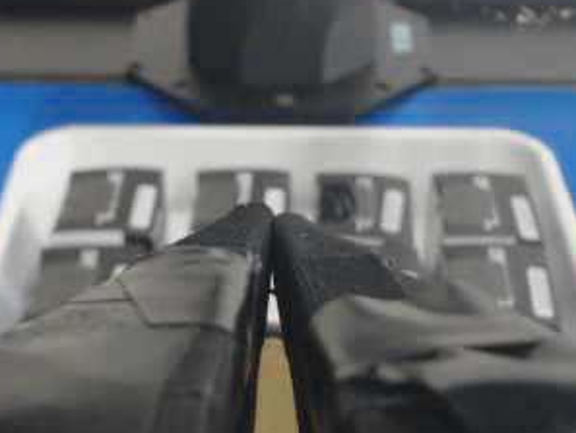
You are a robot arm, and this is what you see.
[INFO] estimated depth of pixel column 301, row 65 (cm): 69.4
[INFO] pixel column 526, row 2 vs pixel column 140, row 222 farther: pixel column 526, row 2
[INFO] estimated depth of pixel column 272, row 175 (cm): 58.5
[INFO] pixel column 404, row 220 distance from pixel column 526, row 2 (cm): 31.9
[INFO] pixel column 328, row 187 depth (from camera) (cm): 57.2
